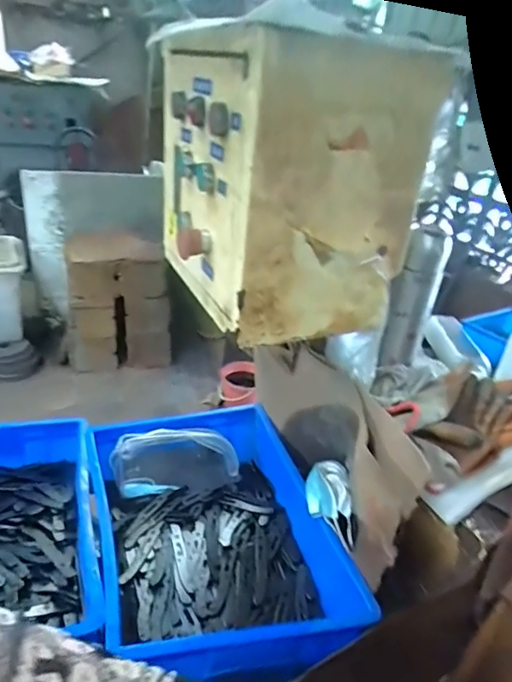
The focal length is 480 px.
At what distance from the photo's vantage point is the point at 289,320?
52.9 cm

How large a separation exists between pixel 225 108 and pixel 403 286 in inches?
12.51

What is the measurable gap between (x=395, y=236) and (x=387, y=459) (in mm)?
243

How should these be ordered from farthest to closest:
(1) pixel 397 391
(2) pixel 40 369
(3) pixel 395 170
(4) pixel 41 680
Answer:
(2) pixel 40 369 → (1) pixel 397 391 → (3) pixel 395 170 → (4) pixel 41 680

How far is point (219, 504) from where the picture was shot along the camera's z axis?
773mm

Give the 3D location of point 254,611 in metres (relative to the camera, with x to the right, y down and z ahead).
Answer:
(-0.002, 0.348, 0.619)

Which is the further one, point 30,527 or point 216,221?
point 30,527

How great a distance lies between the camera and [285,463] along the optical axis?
79.6cm

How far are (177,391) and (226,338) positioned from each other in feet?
1.155

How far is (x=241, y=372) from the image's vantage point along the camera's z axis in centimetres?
216.9

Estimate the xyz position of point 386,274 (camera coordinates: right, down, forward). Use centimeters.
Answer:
(15.0, -7.6, 55.2)

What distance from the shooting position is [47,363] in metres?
2.235

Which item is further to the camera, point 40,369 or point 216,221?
point 40,369

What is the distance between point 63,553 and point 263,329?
0.435 meters

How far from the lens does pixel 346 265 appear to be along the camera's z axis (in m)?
0.524

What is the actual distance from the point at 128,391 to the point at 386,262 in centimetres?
187.3

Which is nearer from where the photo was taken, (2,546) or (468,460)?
(468,460)

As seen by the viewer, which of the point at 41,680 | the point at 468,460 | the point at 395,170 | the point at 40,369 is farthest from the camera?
the point at 40,369

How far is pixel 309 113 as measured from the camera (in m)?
0.423

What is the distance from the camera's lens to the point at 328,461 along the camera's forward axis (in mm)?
676

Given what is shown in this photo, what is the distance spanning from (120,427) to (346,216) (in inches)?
20.80

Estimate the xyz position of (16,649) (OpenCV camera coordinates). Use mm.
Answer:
(-123, 159, 249)

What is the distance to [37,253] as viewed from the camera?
2448mm
